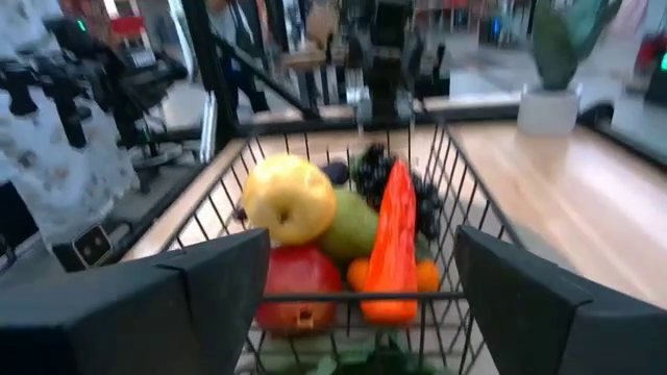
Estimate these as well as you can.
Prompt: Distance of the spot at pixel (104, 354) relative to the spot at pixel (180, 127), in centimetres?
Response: The distance from the spot at pixel (180, 127) to the spot at pixel (104, 354) is 95.5 cm.

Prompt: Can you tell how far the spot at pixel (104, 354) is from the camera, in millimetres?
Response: Looking through the camera, the spot at pixel (104, 354) is about 40 mm away.

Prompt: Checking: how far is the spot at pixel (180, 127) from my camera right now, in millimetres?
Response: Along the camera's viewing axis, the spot at pixel (180, 127) is 897 mm out.

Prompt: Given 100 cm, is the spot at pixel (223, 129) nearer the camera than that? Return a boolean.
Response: True

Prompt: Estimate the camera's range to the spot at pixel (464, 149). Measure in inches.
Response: Seen from the camera, the spot at pixel (464, 149) lies at a depth of 24.1 in.

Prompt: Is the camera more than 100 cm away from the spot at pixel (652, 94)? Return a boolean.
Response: True

